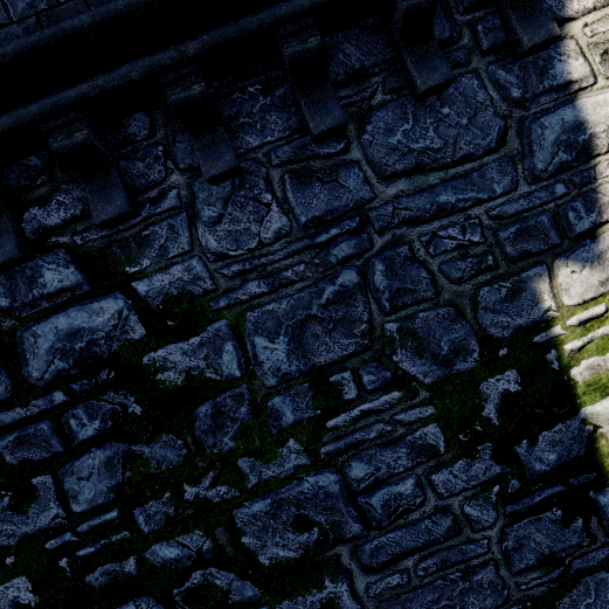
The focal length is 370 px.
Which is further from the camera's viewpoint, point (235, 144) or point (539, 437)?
point (539, 437)

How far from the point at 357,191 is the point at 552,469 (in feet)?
10.8

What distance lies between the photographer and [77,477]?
3.63 meters

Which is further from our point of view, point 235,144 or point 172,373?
point 172,373

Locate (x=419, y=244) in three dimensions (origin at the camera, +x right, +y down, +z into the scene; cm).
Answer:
(107, -57, 343)

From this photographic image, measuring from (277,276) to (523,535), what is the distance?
3.51 meters

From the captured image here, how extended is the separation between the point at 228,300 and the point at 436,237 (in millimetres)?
2015

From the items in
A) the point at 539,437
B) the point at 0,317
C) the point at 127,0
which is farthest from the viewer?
the point at 539,437

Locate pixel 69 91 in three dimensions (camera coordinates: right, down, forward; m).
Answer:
(-1.80, -1.64, 2.81)

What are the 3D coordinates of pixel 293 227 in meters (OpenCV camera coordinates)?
(-0.09, -0.72, 3.39)

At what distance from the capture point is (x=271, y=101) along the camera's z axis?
3249 mm

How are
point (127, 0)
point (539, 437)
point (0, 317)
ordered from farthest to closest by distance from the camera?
point (539, 437)
point (0, 317)
point (127, 0)

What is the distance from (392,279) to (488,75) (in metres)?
2.06

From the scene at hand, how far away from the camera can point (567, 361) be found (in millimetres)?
3589

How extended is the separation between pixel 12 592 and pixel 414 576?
3805mm

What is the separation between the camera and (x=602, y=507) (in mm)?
3774

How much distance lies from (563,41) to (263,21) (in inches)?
108

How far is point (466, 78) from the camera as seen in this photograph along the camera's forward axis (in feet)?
10.7

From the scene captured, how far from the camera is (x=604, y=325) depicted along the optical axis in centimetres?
355

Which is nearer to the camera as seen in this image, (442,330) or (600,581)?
(442,330)

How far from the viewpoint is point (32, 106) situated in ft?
9.23

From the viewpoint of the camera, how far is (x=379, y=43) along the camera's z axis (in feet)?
10.5

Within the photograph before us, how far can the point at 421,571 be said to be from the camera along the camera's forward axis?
3813 mm
